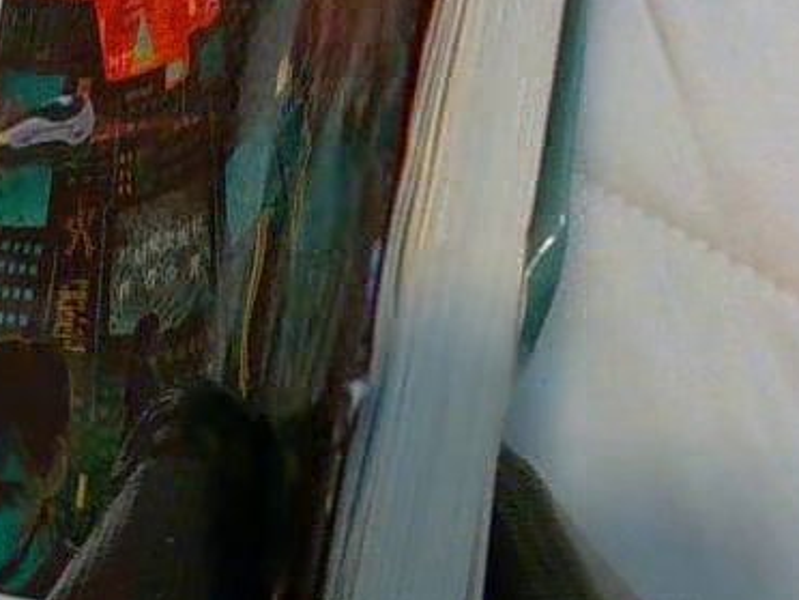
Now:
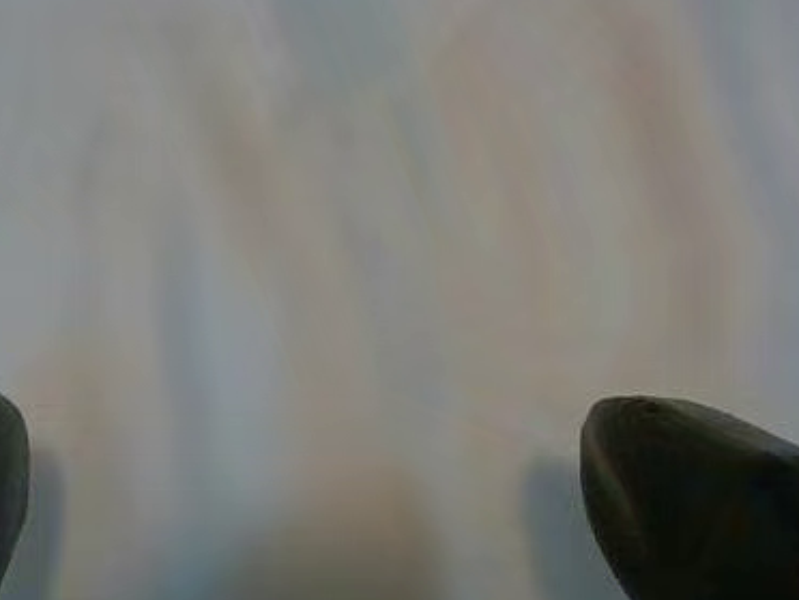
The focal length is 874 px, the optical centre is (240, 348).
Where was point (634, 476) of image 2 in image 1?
on the gripper
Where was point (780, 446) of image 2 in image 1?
on the gripper
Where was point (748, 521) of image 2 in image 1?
on the gripper
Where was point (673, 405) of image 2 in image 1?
on the gripper
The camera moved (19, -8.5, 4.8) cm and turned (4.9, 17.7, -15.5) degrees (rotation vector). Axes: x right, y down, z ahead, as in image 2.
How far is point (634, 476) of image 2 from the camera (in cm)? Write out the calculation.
Match in image 1: it moves with the camera, so can't triangulate
Depth ≈ 9.1 cm
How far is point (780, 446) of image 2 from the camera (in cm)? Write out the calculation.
Match in image 1: it moves with the camera, so can't triangulate
Depth ≈ 7.8 cm
